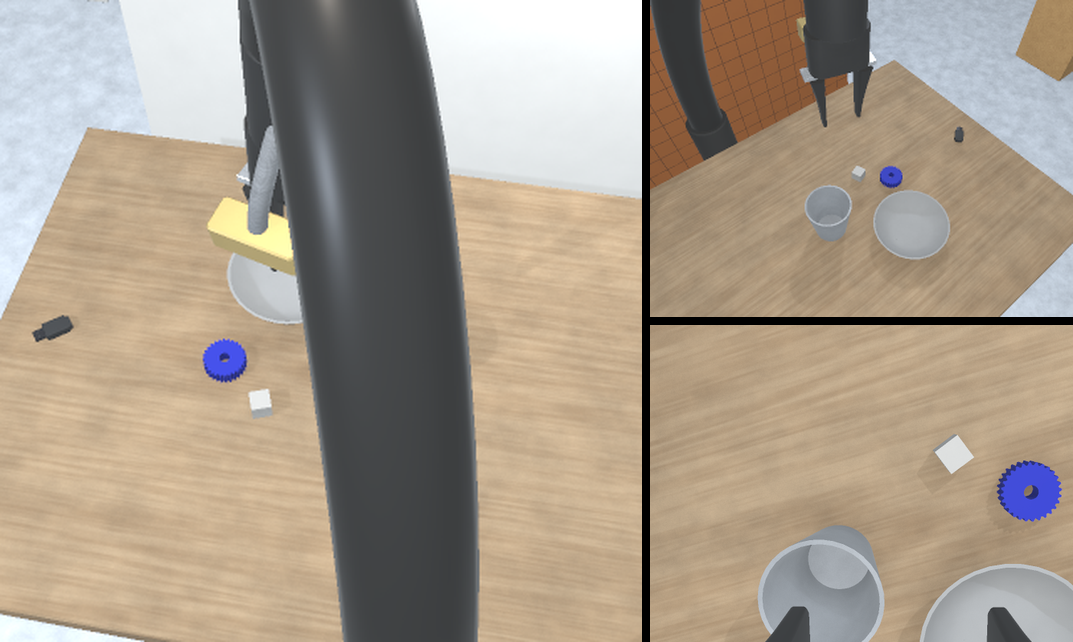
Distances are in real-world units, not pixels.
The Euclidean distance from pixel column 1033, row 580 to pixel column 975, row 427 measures 128 millimetres.
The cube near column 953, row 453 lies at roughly 302 millimetres from the camera.
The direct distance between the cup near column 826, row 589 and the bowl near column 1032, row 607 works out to 168 millimetres.
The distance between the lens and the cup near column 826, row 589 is 339 millimetres.
